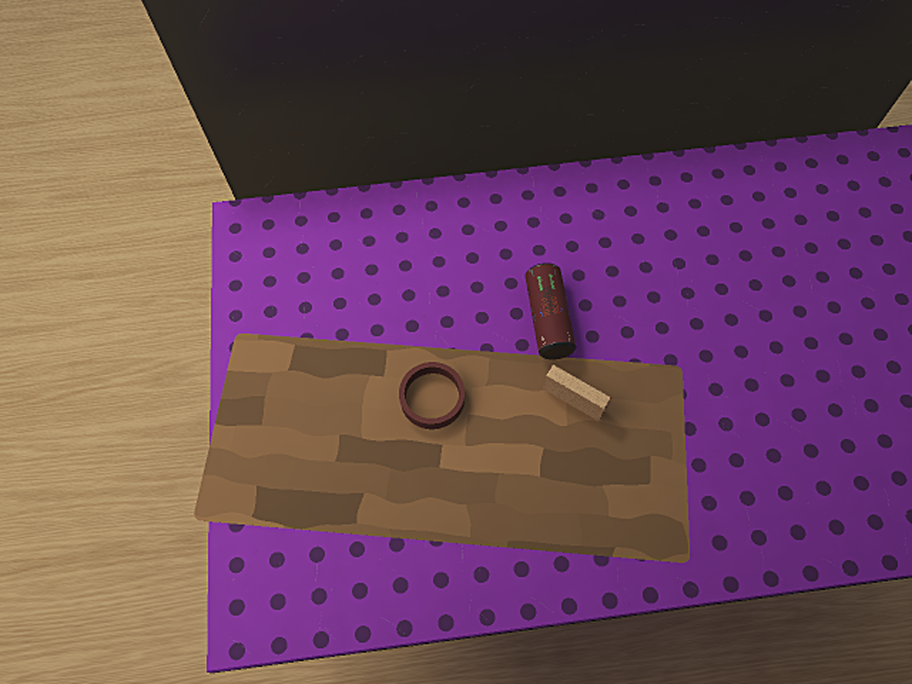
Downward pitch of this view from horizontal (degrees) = 65 degrees
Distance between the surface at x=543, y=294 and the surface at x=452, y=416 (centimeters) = 21.8 cm
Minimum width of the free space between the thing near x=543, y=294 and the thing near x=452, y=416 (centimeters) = 11.5 cm
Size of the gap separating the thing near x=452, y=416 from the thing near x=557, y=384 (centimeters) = 11.1 cm
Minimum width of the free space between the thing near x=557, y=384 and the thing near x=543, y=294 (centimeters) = 2.6 cm
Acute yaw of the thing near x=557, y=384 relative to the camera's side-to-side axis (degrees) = 33 degrees
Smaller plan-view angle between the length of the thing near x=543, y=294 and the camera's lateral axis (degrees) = 83 degrees
